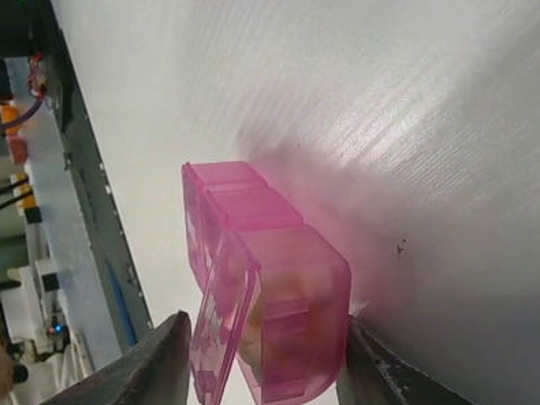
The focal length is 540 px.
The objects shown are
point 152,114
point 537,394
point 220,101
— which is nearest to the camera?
point 537,394

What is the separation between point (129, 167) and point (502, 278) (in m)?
0.27

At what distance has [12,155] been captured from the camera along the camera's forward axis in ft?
2.94

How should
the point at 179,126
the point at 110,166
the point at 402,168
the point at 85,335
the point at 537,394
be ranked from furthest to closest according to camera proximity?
the point at 85,335
the point at 110,166
the point at 179,126
the point at 402,168
the point at 537,394

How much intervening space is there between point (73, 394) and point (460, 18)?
0.10 metres

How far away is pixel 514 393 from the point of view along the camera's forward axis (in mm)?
99

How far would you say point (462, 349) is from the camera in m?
0.11

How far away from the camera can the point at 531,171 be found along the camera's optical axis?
0.09 metres

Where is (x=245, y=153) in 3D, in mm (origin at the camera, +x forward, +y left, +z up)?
(187, 8, 16)

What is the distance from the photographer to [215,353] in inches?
5.06

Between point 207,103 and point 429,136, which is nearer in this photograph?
point 429,136

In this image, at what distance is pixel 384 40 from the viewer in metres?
0.12

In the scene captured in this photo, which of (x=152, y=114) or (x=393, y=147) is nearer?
(x=393, y=147)

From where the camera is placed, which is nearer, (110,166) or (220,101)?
(220,101)

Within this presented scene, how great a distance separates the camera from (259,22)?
16.3 cm

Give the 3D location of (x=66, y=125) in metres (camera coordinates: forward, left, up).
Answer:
(0.484, 0.180, 0.067)

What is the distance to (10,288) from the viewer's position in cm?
109.7

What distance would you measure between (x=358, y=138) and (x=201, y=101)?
98mm

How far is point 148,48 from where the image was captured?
10.16 inches

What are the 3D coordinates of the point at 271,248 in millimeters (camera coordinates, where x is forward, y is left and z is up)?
(121, 0, -10)

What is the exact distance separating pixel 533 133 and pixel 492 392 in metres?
0.05

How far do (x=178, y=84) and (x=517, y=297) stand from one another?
173 millimetres

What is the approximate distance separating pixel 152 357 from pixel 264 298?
26mm
